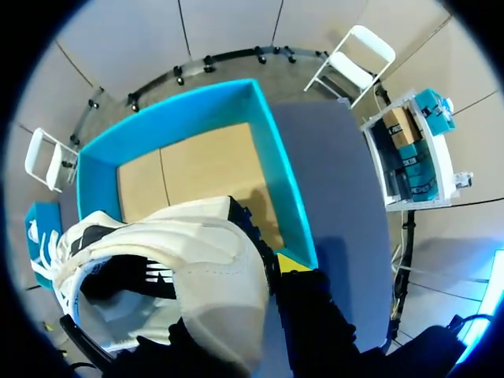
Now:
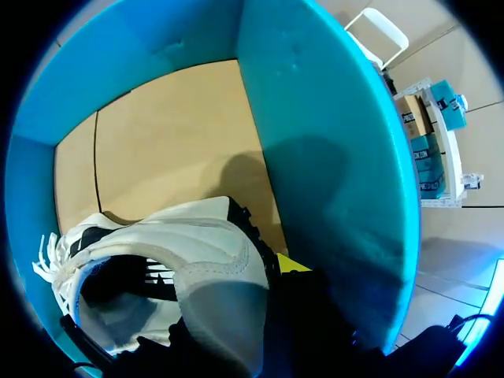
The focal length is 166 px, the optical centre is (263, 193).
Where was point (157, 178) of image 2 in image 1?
[210, 190]
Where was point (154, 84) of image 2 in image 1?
[200, 136]
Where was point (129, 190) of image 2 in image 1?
[192, 197]
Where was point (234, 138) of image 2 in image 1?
[249, 171]
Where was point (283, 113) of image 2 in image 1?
[269, 163]
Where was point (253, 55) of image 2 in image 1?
[256, 129]
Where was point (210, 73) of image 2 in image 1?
[233, 132]
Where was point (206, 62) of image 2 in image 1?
[230, 123]
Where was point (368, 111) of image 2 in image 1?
[284, 171]
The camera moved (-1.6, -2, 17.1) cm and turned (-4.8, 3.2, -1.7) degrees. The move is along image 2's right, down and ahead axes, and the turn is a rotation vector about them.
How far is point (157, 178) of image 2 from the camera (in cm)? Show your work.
Same point in image 1: (210, 190)
Lens distortion: too large to triangulate
Estimated depth ≈ 14.5 cm
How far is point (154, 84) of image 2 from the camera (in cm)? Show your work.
Same point in image 1: (200, 136)
Lens distortion: too large to triangulate
Estimated depth ≈ 14.0 cm
